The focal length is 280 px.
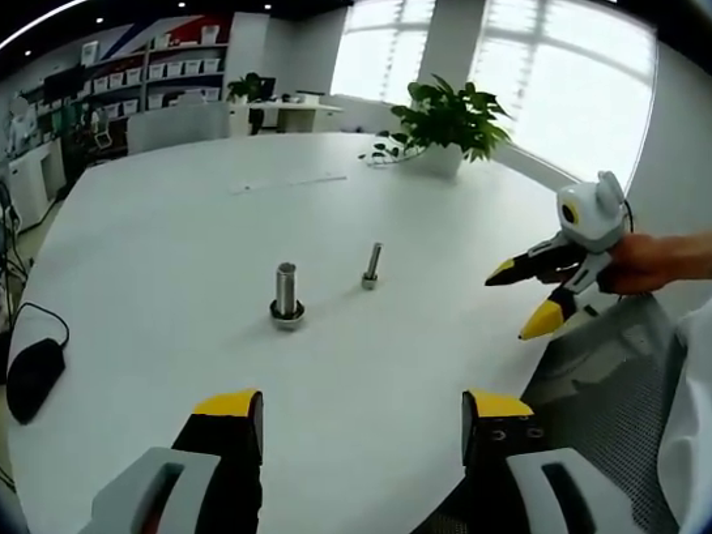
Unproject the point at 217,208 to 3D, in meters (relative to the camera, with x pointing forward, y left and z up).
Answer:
(0.459, 0.256, 0.110)

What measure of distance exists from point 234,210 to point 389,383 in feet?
1.291

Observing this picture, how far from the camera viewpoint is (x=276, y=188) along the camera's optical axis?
0.570 m

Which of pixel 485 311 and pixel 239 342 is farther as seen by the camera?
pixel 485 311

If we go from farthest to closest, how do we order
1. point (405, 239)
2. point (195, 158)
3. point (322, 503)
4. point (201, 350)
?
point (195, 158)
point (405, 239)
point (201, 350)
point (322, 503)

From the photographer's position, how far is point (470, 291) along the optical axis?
38.3cm

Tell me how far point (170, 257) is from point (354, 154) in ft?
2.564

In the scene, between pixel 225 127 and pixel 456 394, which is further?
pixel 225 127

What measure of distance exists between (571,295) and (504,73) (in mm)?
2931

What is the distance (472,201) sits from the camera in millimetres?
757

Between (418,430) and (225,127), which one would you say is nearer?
(418,430)

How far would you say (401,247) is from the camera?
0.448 meters

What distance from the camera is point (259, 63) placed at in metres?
3.743

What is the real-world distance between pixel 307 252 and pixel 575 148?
105.65 inches

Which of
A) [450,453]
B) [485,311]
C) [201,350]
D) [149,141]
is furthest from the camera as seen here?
[149,141]

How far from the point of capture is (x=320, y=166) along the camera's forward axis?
0.750m

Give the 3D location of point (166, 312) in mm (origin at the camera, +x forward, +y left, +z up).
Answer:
(251, 210, -49)

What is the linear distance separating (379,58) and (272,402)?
165.64 inches

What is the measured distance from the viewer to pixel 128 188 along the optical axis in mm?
489

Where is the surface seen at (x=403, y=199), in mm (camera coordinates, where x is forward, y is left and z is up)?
(637, -112, 162)

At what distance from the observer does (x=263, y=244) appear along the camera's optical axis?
1.269 feet

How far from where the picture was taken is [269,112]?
3.401 meters

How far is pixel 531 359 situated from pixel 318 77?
508.9cm
